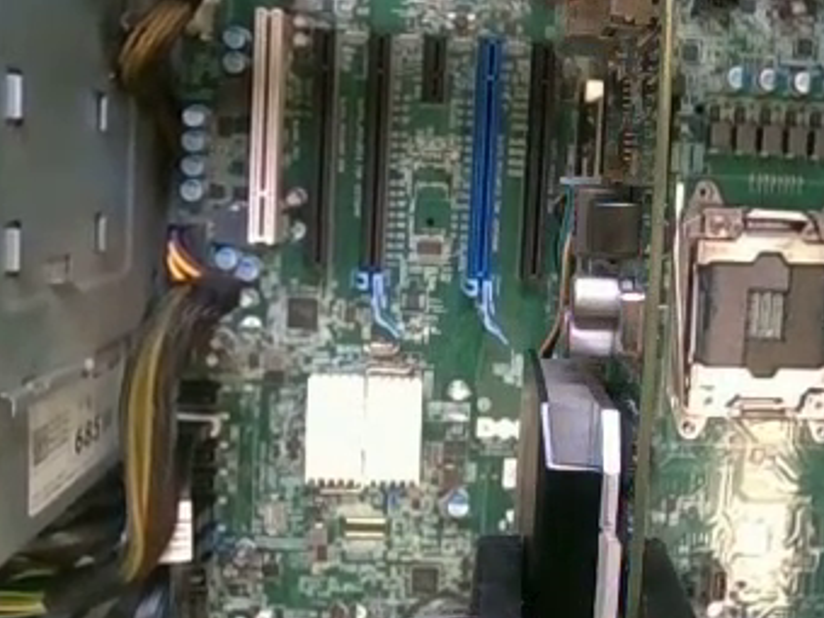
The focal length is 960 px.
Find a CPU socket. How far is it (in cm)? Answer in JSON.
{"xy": [769, 284], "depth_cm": 37.7}
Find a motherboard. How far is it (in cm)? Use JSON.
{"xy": [418, 117], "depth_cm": 36.3}
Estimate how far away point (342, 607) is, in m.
0.38
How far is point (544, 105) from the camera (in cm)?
35.6
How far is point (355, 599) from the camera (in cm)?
38.3
